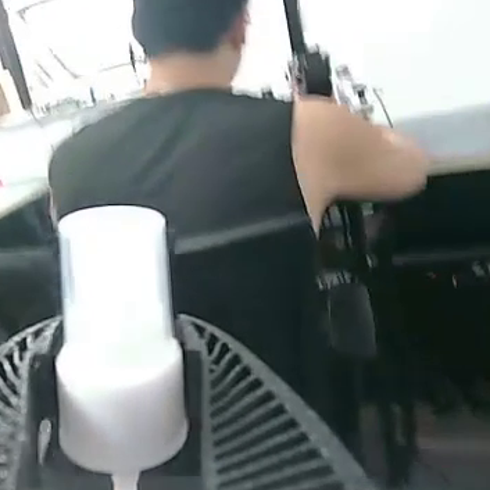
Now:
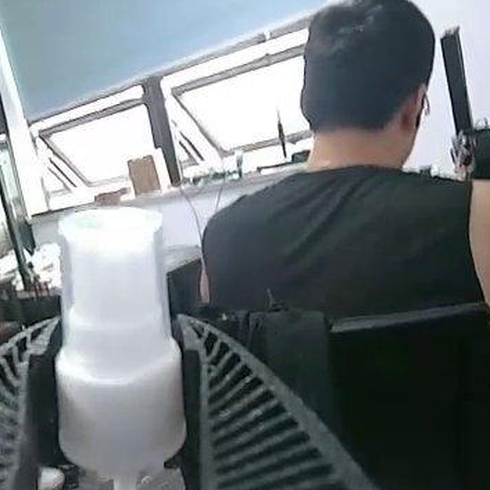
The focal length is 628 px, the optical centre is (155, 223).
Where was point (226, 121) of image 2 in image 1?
[76, 43]
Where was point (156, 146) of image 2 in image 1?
[5, 70]
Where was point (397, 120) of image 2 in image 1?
[226, 43]
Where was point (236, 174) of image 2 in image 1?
[90, 101]
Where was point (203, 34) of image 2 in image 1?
out of view
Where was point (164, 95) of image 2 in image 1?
[8, 14]
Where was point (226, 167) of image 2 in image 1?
[80, 94]
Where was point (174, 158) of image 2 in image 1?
[24, 85]
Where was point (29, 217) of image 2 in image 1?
out of view
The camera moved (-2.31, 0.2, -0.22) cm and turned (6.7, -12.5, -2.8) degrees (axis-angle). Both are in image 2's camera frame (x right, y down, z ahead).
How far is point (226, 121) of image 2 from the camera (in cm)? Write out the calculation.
Match in image 1: (76, 43)
Lens distortion: small
Corrected for the turn = (76, 43) rotated by (-6.7, 12.5, 2.8) degrees = (221, 121)
Disparity in x = 221 - 226 = -5 px, too small to triangulate
Estimated depth ≈ 279.3 cm
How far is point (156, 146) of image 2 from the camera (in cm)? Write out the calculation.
Match in image 1: (5, 70)
Lens distortion: small
Corrected for the turn = (5, 70) rotated by (-6.7, 12.5, 2.8) degrees = (152, 146)
Disparity in x = 152 - 156 = -4 px, too small to triangulate
Estimated depth ≈ 304.5 cm
